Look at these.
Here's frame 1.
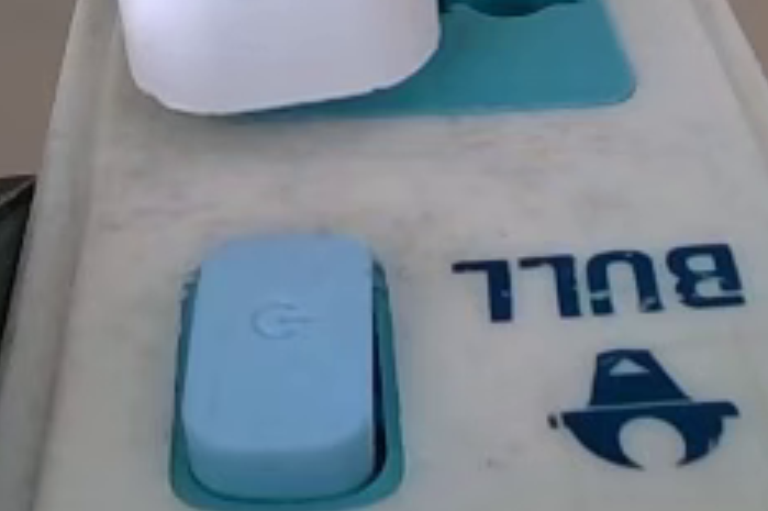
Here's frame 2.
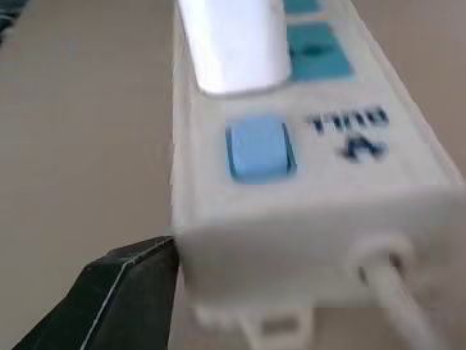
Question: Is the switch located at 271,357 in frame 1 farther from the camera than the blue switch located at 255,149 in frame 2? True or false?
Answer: False

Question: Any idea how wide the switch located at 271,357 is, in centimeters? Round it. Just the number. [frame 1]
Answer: 1

